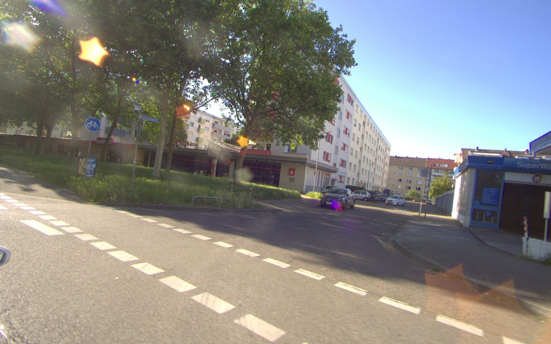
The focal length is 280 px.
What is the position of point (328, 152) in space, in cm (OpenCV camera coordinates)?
(793, -401, 4311)

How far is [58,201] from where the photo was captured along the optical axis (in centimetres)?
914

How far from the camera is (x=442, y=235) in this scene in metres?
12.7

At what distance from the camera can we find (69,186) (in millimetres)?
11234

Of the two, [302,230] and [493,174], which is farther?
[493,174]

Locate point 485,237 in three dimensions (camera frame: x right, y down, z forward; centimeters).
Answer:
(958, 256, 1297)

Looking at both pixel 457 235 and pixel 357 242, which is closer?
pixel 357 242

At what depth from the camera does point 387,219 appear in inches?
686

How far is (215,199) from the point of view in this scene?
12.2 metres

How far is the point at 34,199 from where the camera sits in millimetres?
8772

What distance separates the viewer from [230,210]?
465 inches

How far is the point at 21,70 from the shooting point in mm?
23674

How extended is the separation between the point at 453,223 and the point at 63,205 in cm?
2083

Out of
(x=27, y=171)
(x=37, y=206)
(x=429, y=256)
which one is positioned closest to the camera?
(x=429, y=256)

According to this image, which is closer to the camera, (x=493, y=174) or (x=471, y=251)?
(x=471, y=251)

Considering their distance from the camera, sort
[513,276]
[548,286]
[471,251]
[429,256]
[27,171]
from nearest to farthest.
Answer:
1. [548,286]
2. [513,276]
3. [429,256]
4. [471,251]
5. [27,171]

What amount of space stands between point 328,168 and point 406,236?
2981 cm

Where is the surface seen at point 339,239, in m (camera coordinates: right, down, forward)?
(1.89, 1.74, 8.54)

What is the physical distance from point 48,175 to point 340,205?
1653 cm

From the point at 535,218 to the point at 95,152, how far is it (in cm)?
6699

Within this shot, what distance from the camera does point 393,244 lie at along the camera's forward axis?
9088mm

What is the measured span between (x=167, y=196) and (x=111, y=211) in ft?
9.33

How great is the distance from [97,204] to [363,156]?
6157 centimetres
